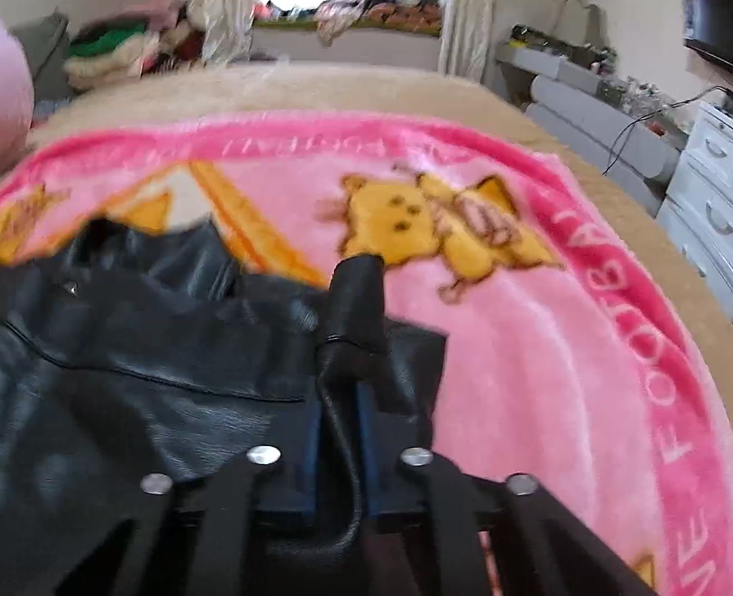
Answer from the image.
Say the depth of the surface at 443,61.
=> About 2.028 m
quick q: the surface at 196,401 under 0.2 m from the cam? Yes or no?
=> Yes
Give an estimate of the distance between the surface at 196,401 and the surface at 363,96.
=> About 0.812 m
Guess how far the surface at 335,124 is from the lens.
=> About 0.495 m
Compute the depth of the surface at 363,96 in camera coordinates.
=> About 0.742 m
